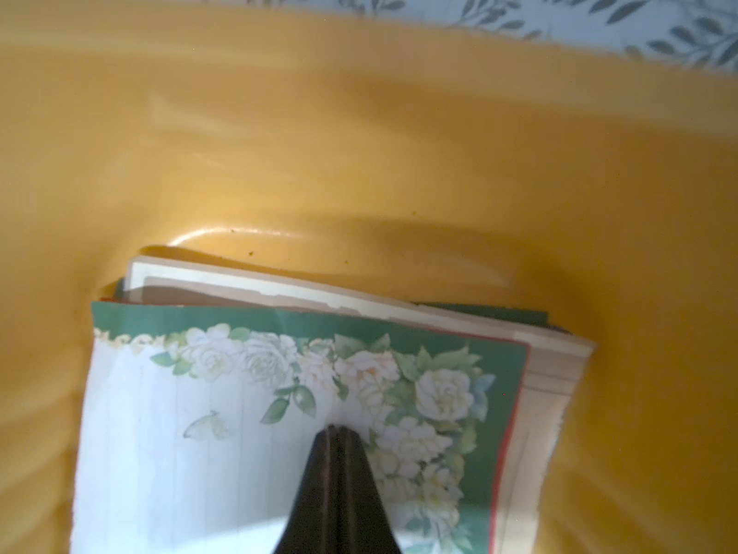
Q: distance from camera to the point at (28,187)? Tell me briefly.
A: 5.9 centimeters.
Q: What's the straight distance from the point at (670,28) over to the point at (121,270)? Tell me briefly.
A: The distance is about 17.8 centimeters.
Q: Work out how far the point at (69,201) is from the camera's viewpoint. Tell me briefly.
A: The point at (69,201) sits about 6.8 centimeters away.
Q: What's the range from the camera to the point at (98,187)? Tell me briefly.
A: The point at (98,187) sits about 7.1 centimeters away.
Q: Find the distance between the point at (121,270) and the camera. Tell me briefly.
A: Maybe 8.6 centimeters.
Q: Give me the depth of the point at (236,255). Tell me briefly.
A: That's 9.0 centimeters.
